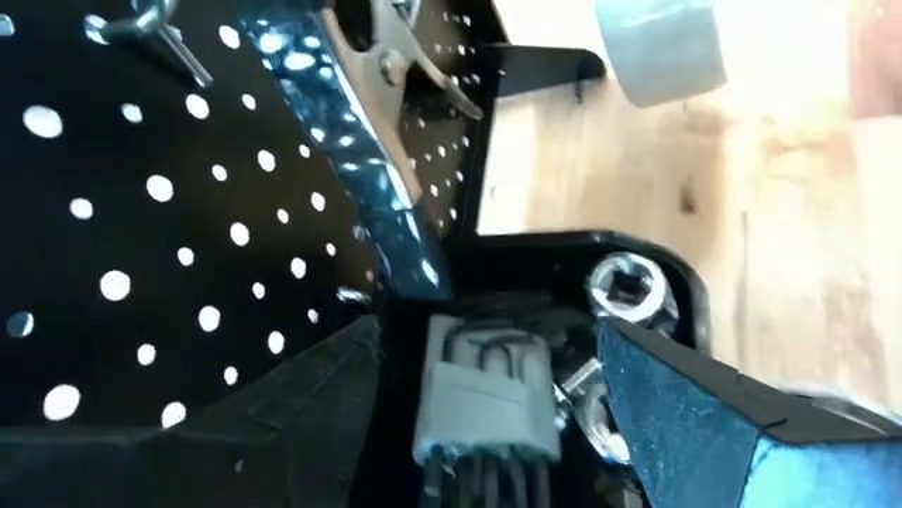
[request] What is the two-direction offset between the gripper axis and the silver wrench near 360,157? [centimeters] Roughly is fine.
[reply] You'd move 3cm left and 4cm up.
